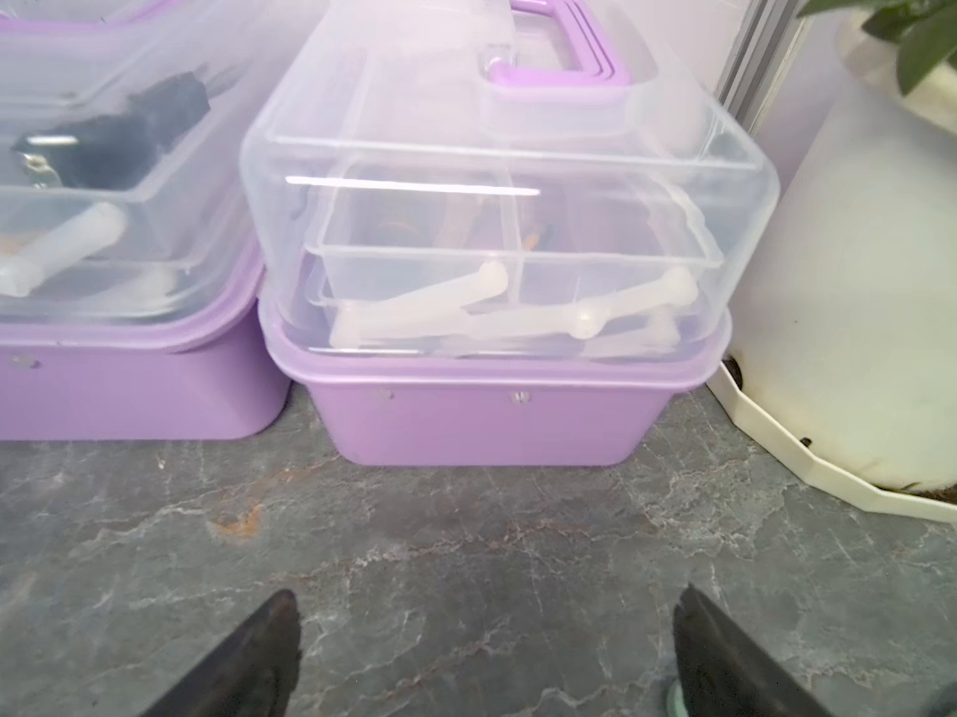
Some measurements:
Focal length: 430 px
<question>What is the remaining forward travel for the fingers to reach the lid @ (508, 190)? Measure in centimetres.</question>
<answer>6.3 centimetres</answer>
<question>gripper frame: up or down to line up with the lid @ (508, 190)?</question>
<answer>up</answer>
